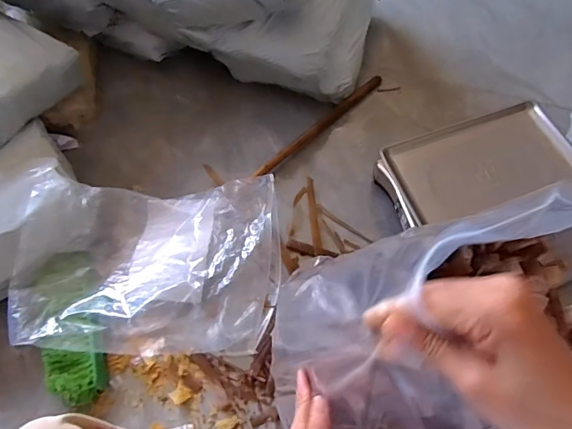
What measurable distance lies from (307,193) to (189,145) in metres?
0.298

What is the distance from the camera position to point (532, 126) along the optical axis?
0.824m

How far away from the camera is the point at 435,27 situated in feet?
3.749

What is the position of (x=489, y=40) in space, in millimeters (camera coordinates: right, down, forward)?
(508, -434, 1114)

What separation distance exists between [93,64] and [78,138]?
0.219 meters

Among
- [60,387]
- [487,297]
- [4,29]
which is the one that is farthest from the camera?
[4,29]

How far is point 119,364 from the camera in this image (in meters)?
0.785

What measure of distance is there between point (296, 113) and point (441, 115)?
1.100ft

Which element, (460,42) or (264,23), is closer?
(264,23)

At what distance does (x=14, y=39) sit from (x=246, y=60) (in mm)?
455

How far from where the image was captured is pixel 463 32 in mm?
1129

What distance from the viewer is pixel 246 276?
2.726ft

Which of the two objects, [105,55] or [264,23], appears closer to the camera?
[264,23]

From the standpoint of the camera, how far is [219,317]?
2.654 ft

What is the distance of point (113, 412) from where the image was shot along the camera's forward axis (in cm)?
76.5

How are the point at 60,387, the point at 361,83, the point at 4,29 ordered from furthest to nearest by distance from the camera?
1. the point at 361,83
2. the point at 4,29
3. the point at 60,387

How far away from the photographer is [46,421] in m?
0.386

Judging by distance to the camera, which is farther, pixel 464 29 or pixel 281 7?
pixel 464 29

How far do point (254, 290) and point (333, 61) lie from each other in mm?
514

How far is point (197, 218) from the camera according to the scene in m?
0.809

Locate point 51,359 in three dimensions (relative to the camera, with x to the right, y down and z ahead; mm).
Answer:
(-397, 245, 759)

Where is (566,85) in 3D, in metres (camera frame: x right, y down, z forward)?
(0.641, -0.294, 1.020)

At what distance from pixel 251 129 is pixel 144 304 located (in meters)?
0.450
